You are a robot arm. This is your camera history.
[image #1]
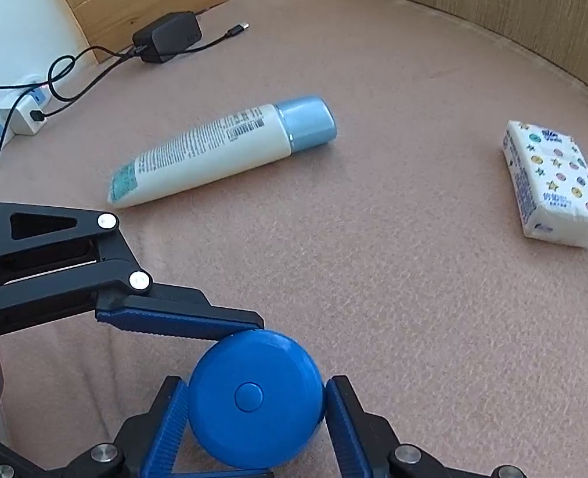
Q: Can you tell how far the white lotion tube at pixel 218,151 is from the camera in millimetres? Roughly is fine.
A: The depth is 195 millimetres.
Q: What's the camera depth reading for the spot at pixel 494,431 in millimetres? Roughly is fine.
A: It's roughly 119 millimetres from the lens.
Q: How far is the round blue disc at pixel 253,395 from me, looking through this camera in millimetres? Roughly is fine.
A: Approximately 102 millimetres.
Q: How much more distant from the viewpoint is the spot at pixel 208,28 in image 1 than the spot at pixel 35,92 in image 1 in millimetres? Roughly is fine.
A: My estimate is 69 millimetres.
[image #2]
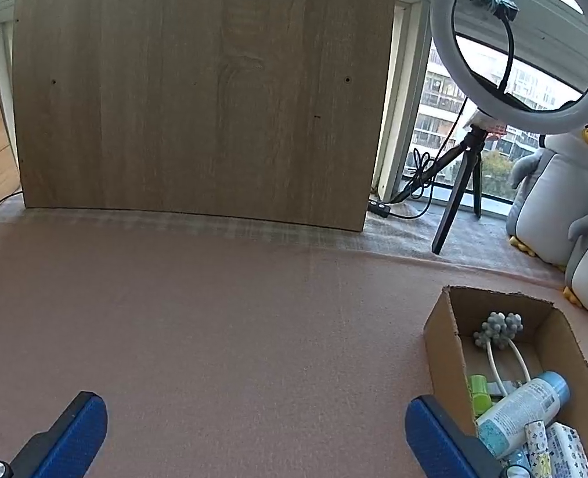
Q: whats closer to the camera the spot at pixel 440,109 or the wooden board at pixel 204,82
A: The wooden board at pixel 204,82.
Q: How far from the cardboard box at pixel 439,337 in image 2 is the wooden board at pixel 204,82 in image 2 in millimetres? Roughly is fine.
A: They're about 403 millimetres apart.
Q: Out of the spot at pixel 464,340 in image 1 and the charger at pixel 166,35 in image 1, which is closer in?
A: The spot at pixel 464,340 in image 1 is the nearer one.
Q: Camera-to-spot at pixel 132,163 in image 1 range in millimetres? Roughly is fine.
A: That's 208 millimetres.
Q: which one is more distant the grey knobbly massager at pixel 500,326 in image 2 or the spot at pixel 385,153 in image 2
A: The spot at pixel 385,153 in image 2 is farther.
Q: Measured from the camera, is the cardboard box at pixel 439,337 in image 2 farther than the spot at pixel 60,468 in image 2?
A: Yes.
